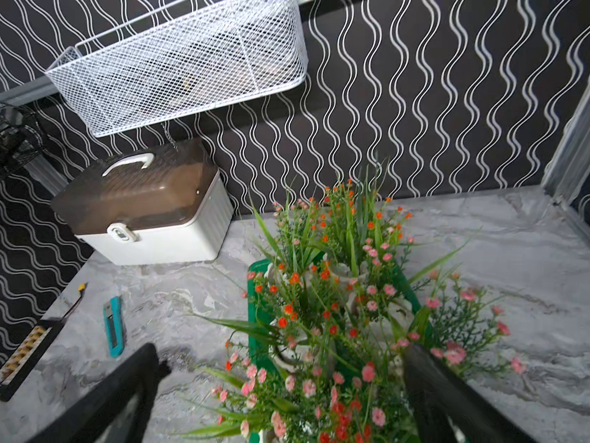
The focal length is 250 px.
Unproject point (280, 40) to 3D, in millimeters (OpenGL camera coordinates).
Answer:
(-20, 223, -325)

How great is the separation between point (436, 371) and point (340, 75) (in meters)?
0.49

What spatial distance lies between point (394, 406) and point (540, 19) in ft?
1.71

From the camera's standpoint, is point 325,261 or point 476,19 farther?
point 476,19

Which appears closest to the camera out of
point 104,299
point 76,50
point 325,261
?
point 325,261

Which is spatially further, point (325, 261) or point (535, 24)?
point (535, 24)

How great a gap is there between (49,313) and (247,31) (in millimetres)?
781

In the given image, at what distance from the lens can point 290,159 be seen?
1.931 ft

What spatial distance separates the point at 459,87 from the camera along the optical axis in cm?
44.1

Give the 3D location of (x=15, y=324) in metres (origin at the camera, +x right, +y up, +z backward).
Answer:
(-0.730, -0.250, -0.617)

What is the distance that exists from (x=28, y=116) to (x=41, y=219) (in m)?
0.28

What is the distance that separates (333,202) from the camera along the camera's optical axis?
39.8 cm

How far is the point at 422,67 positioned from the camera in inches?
16.97

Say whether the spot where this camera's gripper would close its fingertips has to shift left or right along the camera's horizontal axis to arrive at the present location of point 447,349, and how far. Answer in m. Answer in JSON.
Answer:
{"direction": "right", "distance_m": 0.134}

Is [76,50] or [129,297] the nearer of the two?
[76,50]

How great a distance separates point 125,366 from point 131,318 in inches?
21.74

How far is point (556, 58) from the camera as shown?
15.63 inches

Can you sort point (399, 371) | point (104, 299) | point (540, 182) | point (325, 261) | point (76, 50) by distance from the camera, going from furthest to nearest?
1. point (104, 299)
2. point (540, 182)
3. point (76, 50)
4. point (325, 261)
5. point (399, 371)

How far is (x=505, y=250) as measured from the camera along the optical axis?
43.4 cm

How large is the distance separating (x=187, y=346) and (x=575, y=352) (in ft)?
1.85

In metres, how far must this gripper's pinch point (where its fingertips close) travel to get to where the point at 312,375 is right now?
0.17

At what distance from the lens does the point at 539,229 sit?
17.46 inches

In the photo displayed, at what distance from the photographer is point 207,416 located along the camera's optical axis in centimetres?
36.6

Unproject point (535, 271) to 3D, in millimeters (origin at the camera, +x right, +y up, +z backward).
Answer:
(371, -71, -401)

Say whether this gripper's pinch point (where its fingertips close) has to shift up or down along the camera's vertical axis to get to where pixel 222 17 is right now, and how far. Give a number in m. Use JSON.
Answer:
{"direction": "up", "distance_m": 0.299}

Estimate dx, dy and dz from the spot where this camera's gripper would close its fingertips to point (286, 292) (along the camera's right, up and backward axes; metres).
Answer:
(-0.008, -0.029, -0.203)

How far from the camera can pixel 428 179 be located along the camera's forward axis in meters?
0.56
